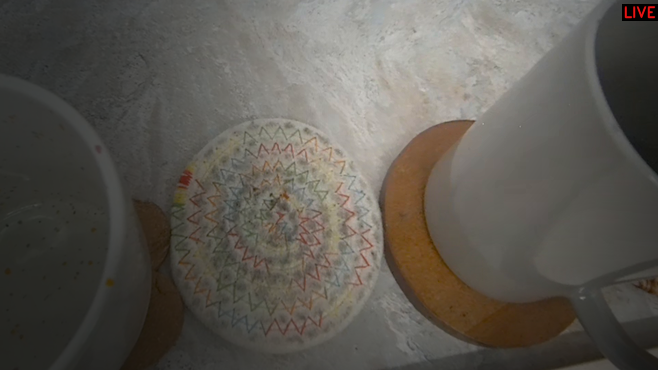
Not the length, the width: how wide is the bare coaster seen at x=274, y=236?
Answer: around 3.9 inches
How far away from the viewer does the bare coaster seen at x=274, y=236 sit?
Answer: around 8.7 inches
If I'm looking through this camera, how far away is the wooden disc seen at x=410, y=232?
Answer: around 8.9 inches
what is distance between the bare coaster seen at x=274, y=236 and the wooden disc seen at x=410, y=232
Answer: around 2.6 inches
